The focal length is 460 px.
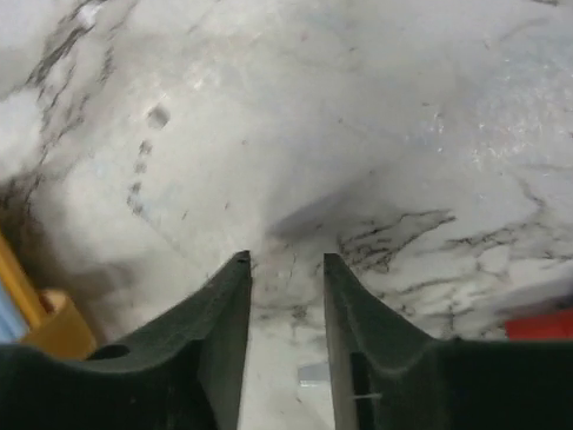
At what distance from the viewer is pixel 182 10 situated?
5.42 inches

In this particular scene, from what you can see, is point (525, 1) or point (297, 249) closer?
point (525, 1)

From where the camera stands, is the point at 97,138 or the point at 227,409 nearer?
the point at 227,409

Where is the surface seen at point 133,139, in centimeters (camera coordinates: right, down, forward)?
(-5.2, -2.6, 15.9)

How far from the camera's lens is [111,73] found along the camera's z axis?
0.497 ft

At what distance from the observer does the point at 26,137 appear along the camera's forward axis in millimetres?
169

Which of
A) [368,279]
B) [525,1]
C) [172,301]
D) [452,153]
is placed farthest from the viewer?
[172,301]

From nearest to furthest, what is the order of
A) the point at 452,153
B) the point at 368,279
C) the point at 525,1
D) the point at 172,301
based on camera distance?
the point at 525,1 < the point at 452,153 < the point at 368,279 < the point at 172,301

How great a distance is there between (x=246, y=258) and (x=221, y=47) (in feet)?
0.213

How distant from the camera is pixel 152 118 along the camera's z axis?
0.508ft

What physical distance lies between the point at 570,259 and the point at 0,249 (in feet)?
0.636

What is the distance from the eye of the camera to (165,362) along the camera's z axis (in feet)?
0.227

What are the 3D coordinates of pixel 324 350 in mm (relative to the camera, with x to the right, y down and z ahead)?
(15, 52, 178)

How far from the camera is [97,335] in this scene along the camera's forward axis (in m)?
0.203

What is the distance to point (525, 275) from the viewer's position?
147 millimetres

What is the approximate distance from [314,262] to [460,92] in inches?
2.89

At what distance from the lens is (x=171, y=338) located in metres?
0.084

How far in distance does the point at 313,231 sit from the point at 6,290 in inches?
4.59

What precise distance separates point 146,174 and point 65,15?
0.184 feet

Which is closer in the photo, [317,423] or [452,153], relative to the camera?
[452,153]

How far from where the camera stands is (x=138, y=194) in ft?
0.552

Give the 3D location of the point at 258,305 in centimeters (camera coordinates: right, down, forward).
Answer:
(-1.1, 3.4, 17.6)

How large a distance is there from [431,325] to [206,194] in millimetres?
92
